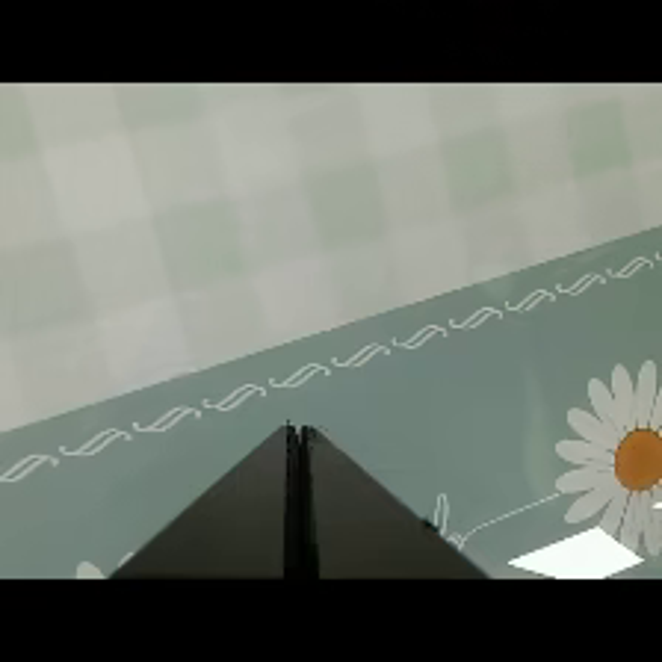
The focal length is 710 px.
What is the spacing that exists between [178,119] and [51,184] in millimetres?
67

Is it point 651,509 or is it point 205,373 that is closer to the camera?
point 205,373

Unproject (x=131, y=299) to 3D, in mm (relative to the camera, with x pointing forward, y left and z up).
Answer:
(339, 85, 21)

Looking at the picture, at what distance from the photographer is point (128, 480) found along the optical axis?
34.5 cm

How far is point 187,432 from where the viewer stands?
0.352 metres

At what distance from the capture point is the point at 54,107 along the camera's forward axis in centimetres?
32.4

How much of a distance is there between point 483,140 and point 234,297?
16.2 cm

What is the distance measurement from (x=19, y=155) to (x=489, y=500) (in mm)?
302

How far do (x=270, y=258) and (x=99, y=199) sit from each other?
8.6 centimetres

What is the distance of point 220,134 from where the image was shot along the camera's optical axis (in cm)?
34.6

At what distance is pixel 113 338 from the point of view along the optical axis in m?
0.338

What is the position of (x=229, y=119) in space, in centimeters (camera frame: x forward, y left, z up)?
(34.7, 3.9, 10.9)

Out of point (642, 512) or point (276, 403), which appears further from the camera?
point (642, 512)

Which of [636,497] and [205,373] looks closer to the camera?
[205,373]

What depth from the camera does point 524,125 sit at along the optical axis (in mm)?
394

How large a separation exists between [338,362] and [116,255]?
0.405ft

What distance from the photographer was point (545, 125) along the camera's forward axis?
0.398 meters

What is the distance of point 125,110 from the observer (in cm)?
33.3

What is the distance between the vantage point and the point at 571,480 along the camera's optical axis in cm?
41.6

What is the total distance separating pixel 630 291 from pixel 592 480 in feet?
0.376

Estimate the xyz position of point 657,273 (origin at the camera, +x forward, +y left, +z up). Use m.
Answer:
(0.425, -0.209, 0.042)
